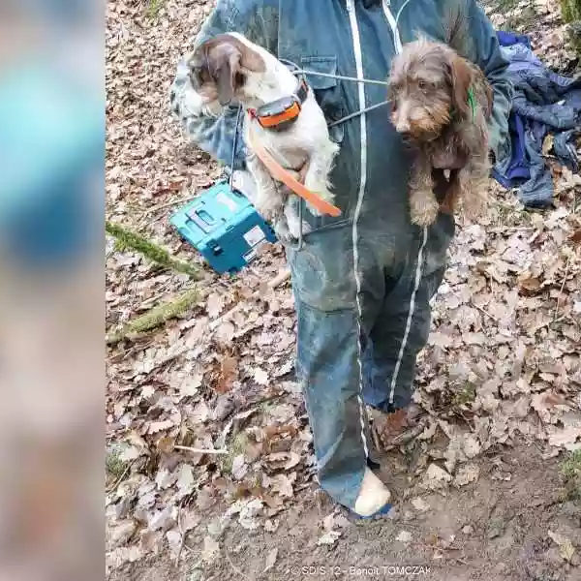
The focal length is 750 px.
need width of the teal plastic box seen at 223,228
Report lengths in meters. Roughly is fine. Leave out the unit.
0.3
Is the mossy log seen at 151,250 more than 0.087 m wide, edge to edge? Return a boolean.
False
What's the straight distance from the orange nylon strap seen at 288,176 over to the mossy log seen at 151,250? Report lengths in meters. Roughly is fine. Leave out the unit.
1.8
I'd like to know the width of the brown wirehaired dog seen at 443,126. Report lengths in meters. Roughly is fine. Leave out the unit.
0.2
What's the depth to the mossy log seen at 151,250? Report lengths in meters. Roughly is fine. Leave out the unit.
3.3
